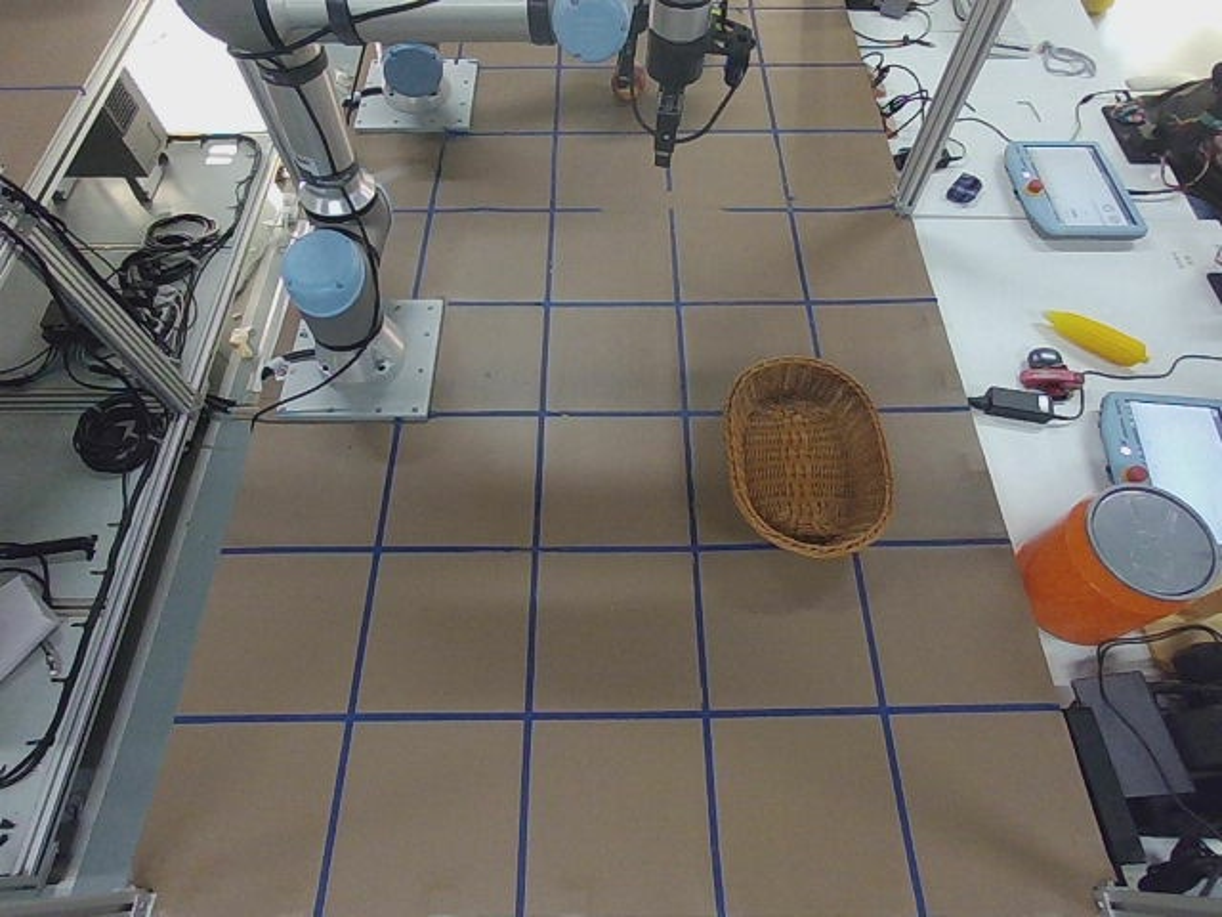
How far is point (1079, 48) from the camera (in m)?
1.822
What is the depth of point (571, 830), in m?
0.880
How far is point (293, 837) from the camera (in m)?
0.878
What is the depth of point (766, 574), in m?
1.043
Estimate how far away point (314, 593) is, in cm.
103.4
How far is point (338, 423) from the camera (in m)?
1.179
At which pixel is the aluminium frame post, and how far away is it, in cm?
(978, 44), 110.0 cm
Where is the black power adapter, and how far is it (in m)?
(999, 398), 1.258 m
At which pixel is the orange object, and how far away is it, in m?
(1119, 562), 0.912 m
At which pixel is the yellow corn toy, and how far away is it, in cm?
(1089, 337), 130.8 cm
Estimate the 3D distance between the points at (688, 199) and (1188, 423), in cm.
99.2
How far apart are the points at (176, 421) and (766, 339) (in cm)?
164.8
